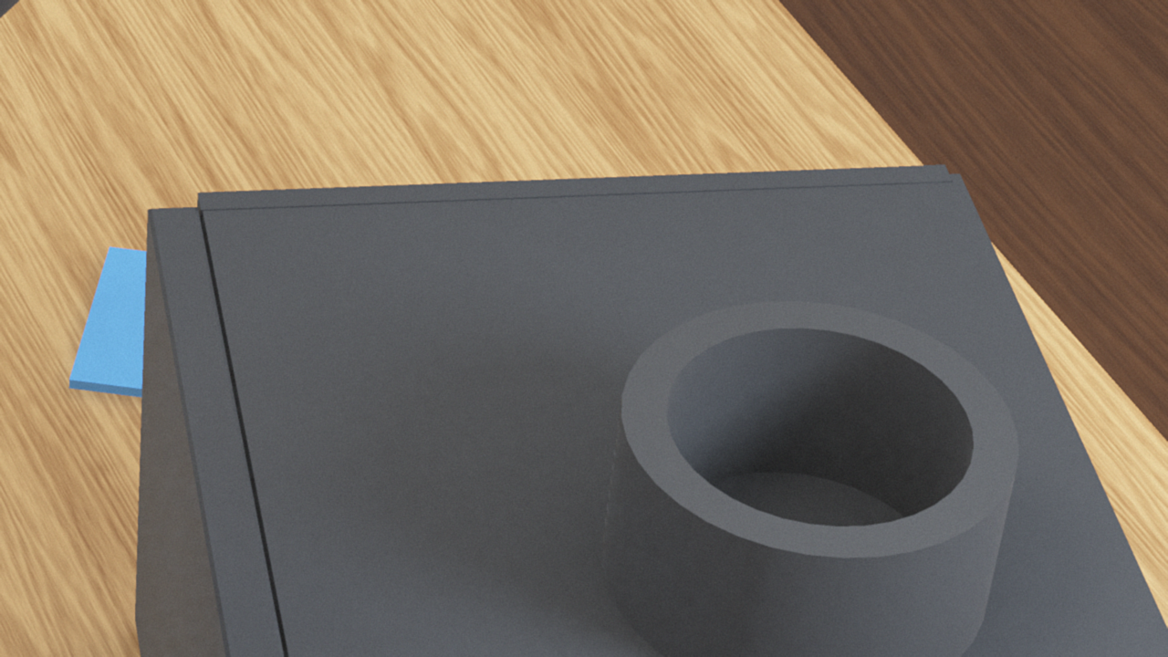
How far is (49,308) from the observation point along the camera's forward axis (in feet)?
4.127

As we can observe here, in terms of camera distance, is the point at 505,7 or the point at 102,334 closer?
the point at 102,334

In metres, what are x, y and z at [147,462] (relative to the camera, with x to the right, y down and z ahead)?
(-0.125, 0.038, 1.078)

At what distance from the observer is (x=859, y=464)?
3.190 feet

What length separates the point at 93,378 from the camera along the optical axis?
1226 millimetres

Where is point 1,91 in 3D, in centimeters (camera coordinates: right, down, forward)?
(-21.0, -8.5, 135.4)

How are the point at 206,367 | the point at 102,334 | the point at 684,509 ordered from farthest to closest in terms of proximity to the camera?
the point at 102,334, the point at 206,367, the point at 684,509

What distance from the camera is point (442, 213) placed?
3.459 feet

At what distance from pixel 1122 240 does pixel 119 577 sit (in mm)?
1708

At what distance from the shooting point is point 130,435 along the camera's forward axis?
121.1 centimetres

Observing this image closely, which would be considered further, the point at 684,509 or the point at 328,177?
the point at 328,177

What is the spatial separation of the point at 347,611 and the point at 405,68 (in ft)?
1.633

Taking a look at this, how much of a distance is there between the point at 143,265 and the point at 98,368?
0.189 ft

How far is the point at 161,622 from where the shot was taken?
3.476 feet

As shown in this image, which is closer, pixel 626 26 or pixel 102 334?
pixel 102 334

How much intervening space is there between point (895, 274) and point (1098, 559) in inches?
4.89

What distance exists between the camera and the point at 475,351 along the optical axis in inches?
39.64

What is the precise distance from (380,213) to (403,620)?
0.168m

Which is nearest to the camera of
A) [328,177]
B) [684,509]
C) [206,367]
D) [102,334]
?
[684,509]

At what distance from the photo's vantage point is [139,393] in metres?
1.225

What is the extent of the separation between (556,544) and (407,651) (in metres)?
0.056

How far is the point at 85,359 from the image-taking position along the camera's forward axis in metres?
1.233

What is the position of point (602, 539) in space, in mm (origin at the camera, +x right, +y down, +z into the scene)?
(5, 54, 952)
